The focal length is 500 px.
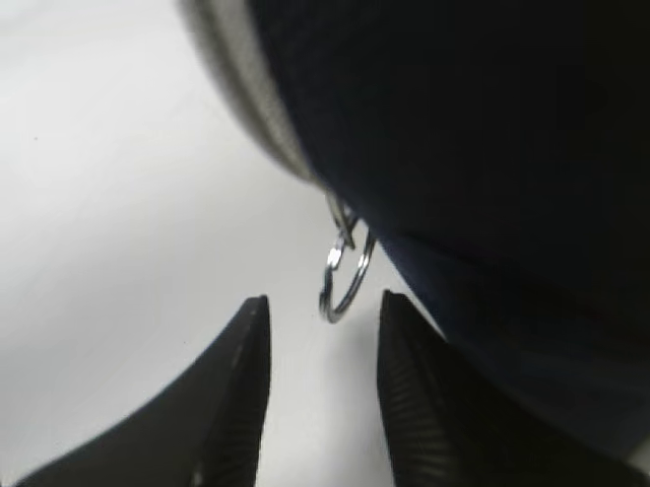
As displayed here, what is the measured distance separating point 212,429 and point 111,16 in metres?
0.279

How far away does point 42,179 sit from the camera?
0.800 feet

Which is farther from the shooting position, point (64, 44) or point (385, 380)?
point (64, 44)

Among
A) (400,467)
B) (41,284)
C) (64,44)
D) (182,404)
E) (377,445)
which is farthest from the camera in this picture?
(64,44)

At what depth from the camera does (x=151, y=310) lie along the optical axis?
20.1 cm

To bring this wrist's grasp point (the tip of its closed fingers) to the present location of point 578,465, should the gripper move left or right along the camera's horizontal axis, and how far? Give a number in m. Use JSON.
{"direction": "right", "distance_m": 0.030}

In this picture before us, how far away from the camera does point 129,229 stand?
220 mm

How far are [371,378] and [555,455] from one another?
0.369ft

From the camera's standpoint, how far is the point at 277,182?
0.212 m

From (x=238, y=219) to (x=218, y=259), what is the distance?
1.8 centimetres

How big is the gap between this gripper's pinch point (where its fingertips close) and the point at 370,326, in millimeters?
59

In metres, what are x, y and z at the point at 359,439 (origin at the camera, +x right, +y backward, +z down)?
(0.010, -0.163, 0.070)

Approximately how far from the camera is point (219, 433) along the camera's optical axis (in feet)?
0.220

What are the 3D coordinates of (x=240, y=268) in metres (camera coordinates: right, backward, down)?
(-0.035, -0.199, 0.017)

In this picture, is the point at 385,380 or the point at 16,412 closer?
the point at 385,380

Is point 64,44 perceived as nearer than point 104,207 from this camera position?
No

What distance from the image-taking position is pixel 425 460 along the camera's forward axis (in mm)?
75

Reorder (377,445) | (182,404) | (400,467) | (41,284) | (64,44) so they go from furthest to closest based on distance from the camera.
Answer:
(64,44) > (41,284) > (377,445) > (400,467) > (182,404)

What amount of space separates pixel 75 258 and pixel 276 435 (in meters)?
0.120

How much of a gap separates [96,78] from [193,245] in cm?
12.0

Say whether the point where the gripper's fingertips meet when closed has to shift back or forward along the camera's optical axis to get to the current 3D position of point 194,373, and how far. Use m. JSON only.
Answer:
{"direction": "back", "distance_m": 0.038}

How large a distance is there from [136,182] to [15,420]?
107 millimetres

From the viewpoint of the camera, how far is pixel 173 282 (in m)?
0.204

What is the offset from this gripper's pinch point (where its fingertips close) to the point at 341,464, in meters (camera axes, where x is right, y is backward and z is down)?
(0.006, -0.040, 0.052)

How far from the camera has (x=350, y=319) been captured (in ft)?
0.590

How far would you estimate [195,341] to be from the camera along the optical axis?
19.1 cm

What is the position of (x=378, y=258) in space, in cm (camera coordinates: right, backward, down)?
(1.9, -18.7, 1.3)
